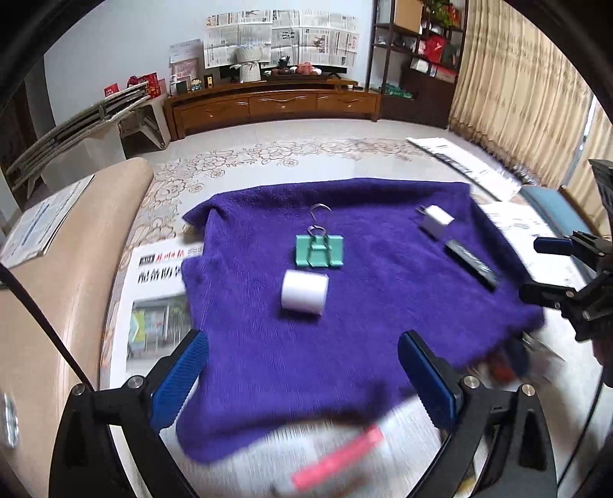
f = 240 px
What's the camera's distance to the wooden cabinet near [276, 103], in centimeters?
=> Approx. 155 centimeters.
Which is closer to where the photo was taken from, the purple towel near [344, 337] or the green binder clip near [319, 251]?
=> The purple towel.
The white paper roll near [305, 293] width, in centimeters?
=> Approx. 3 centimeters.
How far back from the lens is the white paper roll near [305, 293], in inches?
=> Approx. 7 inches.
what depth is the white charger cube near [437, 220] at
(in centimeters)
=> Approx. 23 centimeters.
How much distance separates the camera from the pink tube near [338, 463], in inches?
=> Approx. 4 inches.
